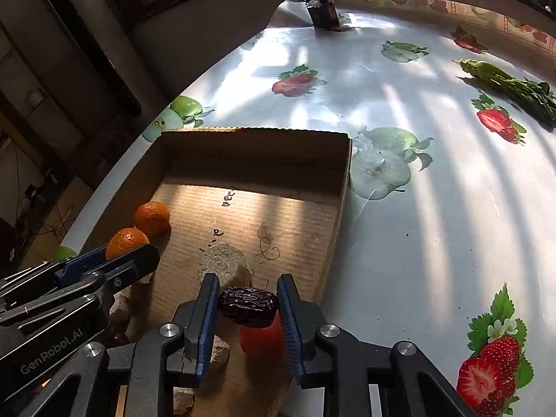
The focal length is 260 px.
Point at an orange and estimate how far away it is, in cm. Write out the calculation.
Location: (152, 216)
Endpoints: (152, 201), (152, 235)
Span in pixels = 235 − 201 = 34 px
Actual span ≈ 2.9 cm
Distance = focal length × actual span ÷ span in pixels = 260 × 2.9 ÷ 34 = 22.2 cm
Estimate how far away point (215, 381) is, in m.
0.141
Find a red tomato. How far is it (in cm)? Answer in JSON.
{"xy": [257, 342], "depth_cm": 12.8}
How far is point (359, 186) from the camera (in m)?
0.189
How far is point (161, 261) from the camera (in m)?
0.209
